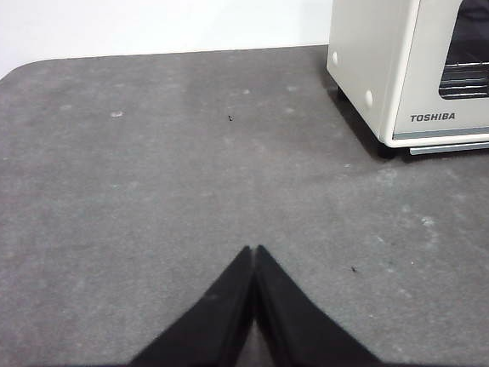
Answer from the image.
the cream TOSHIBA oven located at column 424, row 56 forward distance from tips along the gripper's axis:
21.9 cm
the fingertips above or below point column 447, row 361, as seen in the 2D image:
above
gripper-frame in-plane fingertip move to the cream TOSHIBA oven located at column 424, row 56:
right 13.6 cm, up 4.2 cm
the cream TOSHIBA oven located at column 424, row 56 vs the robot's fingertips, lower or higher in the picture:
higher
